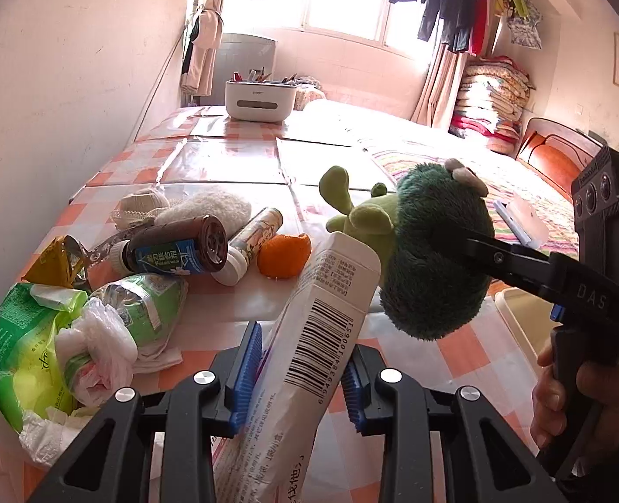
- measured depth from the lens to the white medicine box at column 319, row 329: 89 millimetres
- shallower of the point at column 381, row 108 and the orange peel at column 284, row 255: The orange peel at column 284, row 255
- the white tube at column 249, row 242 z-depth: 237 millimetres
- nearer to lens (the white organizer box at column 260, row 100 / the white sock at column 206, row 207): The white sock
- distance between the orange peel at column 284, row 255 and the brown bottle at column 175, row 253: 98 millimetres
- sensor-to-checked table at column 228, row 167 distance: 419 millimetres
